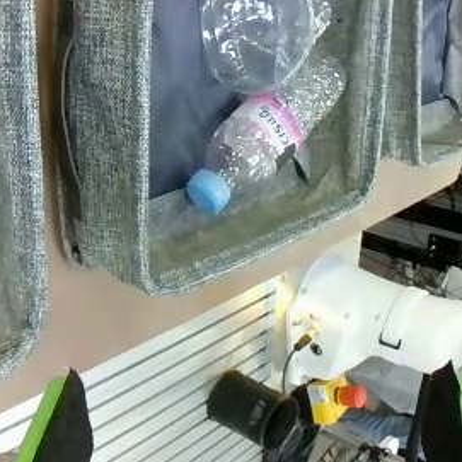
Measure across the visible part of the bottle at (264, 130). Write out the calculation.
Real span ≈ 5.3 cm
Opposite edges: (239, 107), (290, 155)
Apparent span = √((290 − 239)² + (155 − 107)²) = 70 px
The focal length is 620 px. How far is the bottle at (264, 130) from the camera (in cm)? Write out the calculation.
Distance from the camera = focal length × real span ÷ apparent span = 620 × 5.3 ÷ 70 = 46.9 cm
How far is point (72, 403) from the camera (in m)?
0.133
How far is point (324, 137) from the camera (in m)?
0.553
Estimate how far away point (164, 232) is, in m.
0.449
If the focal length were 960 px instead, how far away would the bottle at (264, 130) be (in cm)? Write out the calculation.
Distance from the camera = focal length × real span ÷ apparent span = 960 × 5.3 ÷ 70 = 72.7 cm
